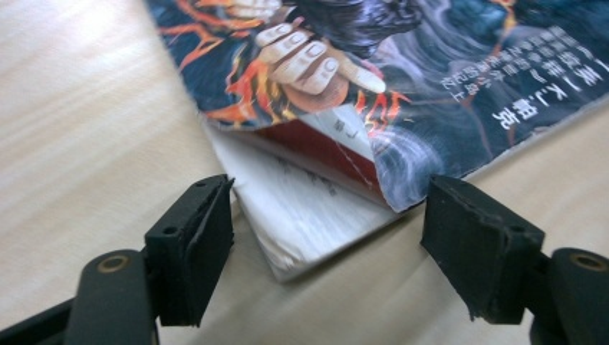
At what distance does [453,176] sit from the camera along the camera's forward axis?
0.100 metres

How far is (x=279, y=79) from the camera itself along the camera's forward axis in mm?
122

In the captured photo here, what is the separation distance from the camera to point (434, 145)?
0.366 ft

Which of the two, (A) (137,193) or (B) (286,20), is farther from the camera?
(B) (286,20)

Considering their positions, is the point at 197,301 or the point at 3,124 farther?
the point at 3,124

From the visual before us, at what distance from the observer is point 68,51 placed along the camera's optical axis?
13.3cm

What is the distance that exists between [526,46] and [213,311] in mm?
158

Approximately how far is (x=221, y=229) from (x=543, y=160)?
0.394 ft

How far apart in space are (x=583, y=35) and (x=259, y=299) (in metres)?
0.170

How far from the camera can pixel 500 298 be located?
6.4 centimetres

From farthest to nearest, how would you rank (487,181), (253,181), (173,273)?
(487,181) → (253,181) → (173,273)

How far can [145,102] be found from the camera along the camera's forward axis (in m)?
0.124

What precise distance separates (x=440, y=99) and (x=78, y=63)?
0.149 metres

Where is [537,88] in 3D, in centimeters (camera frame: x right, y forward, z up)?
(9.2, 12.2, 3.3)

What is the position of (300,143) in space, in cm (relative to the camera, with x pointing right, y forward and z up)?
(-0.1, 9.5, 0.9)

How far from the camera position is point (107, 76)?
12.9 cm

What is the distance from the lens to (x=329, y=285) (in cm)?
10.1

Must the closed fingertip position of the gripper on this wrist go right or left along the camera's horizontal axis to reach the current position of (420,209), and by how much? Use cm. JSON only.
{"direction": "right", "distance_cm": 3.1}

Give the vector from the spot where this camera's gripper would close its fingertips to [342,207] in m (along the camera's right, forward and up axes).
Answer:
(0.002, -0.022, -0.003)

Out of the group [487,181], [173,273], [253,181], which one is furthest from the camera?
[487,181]

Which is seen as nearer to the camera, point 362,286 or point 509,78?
point 362,286

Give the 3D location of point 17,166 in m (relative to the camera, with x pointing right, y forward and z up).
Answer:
(-0.105, 0.113, 0.003)

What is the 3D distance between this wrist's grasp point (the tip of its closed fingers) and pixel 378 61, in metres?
0.057

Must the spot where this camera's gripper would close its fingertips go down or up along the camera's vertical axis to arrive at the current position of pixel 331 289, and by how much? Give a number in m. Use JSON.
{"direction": "down", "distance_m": 0.030}

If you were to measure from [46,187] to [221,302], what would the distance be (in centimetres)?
7.6

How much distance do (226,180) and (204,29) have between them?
0.079 metres

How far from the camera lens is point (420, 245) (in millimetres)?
106
